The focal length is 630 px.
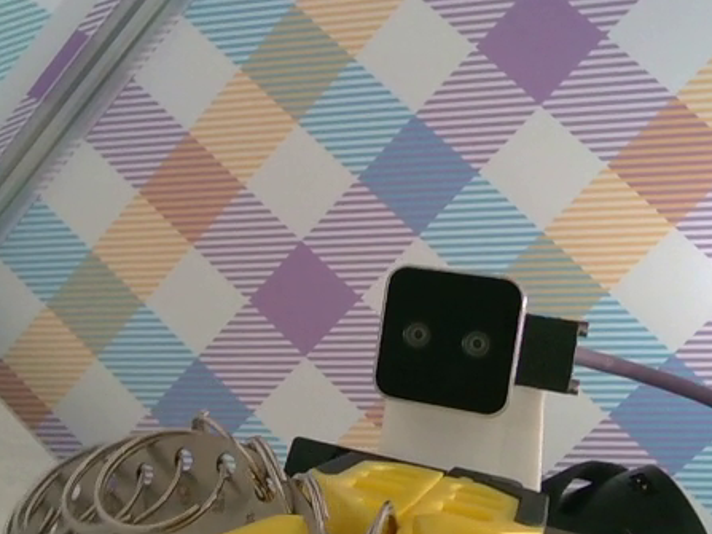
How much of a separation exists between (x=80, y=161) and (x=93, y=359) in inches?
8.90

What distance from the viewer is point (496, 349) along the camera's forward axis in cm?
18.3

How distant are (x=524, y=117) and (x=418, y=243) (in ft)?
0.535

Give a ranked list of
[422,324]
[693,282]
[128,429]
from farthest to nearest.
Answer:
[128,429] → [693,282] → [422,324]

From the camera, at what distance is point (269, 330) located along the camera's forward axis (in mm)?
679

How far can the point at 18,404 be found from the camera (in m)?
0.729

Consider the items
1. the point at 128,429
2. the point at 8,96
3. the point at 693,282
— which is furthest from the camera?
the point at 128,429

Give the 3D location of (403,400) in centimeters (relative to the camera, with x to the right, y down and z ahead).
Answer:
(1.5, 4.1, 18.9)

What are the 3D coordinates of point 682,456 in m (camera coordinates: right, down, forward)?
(0.325, 0.189, 0.607)

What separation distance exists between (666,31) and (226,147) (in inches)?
17.88

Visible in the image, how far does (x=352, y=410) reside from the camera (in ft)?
2.175

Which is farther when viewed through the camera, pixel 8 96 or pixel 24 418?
pixel 24 418

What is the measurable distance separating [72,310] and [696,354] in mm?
673

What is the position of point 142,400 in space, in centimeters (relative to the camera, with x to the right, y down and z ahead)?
(-24.4, 15.3, 70.3)

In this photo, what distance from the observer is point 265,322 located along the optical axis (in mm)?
680

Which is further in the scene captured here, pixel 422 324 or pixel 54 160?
pixel 54 160

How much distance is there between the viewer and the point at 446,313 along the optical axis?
0.615 feet

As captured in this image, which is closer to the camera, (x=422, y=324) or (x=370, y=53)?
(x=422, y=324)

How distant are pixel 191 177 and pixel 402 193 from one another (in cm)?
23.2

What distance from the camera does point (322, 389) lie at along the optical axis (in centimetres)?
66.9

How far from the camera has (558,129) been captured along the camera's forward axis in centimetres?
62.9

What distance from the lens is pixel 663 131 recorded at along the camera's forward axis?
0.612 m

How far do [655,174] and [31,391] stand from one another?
725 millimetres
